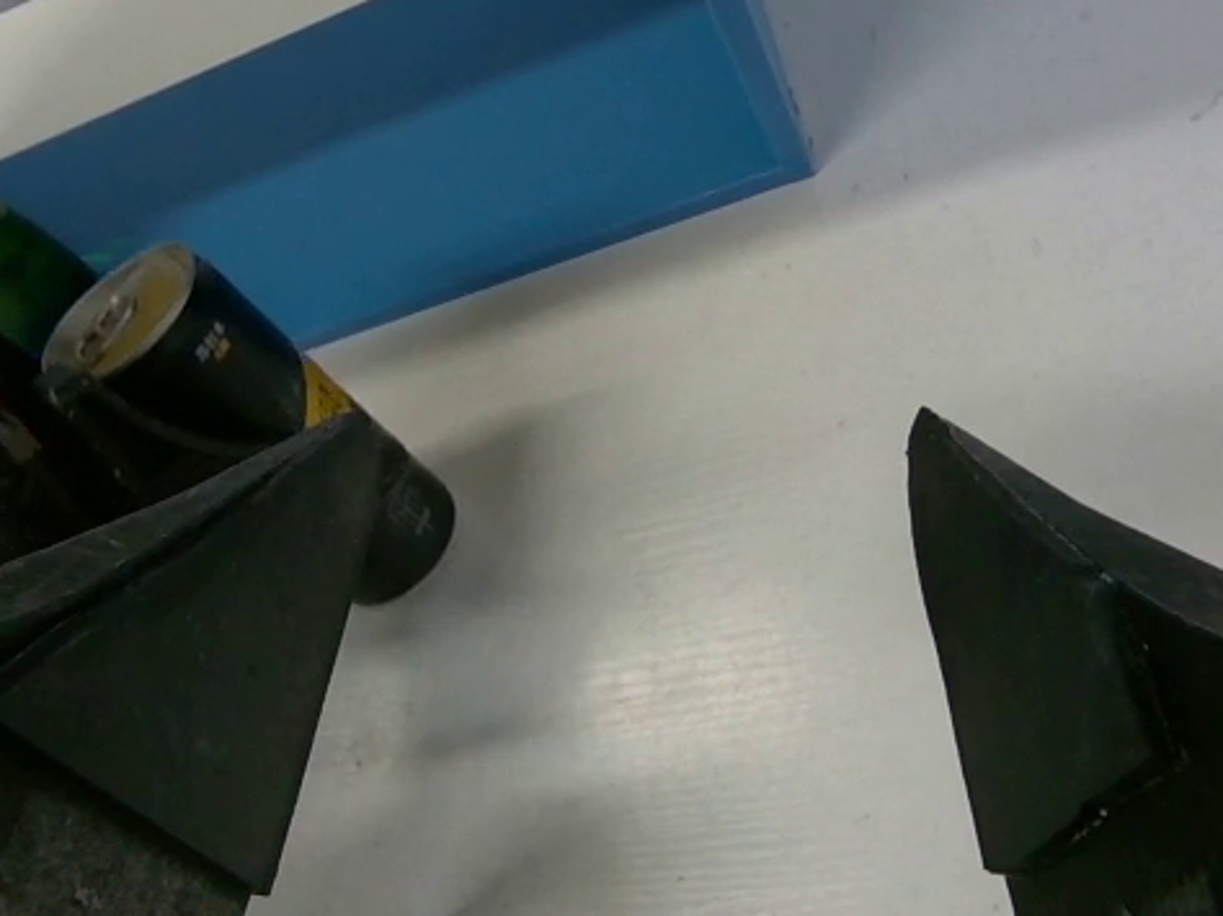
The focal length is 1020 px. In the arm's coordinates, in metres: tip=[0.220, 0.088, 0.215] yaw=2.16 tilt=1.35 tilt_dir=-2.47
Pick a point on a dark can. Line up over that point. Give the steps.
Dark can: pixel (169, 336)
Going straight down, the gripper lands at: (888, 648)
Offset right in the picture ≈ -0.174 m
Offset up in the picture ≈ 0.072 m
Picture right, in the arm's axes = (cos(yaw), sin(yaw)) = (cos(2.16), sin(2.16)) = (-0.556, 0.831)
Picture up, in the arm's axes = (-sin(yaw), cos(yaw)) = (-0.831, -0.556)
Move = offset right · picture right + offset up · picture up = -0.174 · (-0.556, 0.831) + 0.072 · (-0.831, -0.556) = (0.037, -0.185) m
Target = tip + move = (0.220, 0.088) + (0.037, -0.185) = (0.257, -0.097) m
Length of the move = √(0.037² + (-0.185)²) = 0.189 m
Lined up before the move (within 0.02 m)? 0.189 ≥ 0.02, so no
